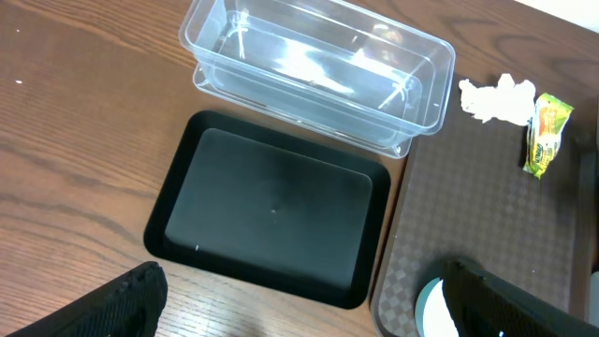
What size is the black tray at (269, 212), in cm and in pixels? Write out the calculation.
True size ~ 28.3 cm
Edges: (165, 178), (378, 238)
Size in the image = sqrt((378 - 165)**2 + (238 - 178)**2) = 221 px
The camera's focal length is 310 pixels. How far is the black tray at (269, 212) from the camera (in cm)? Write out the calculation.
Distance from the camera = focal length * true size / size in the image = 310 * 28.3 / 221 = 39.7 cm
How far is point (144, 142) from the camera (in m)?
0.401
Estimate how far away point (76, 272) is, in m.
0.355
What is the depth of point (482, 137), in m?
0.470
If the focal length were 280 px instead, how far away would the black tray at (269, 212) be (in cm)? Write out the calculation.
Distance from the camera = focal length * true size / size in the image = 280 * 28.3 / 221 = 35.9 cm
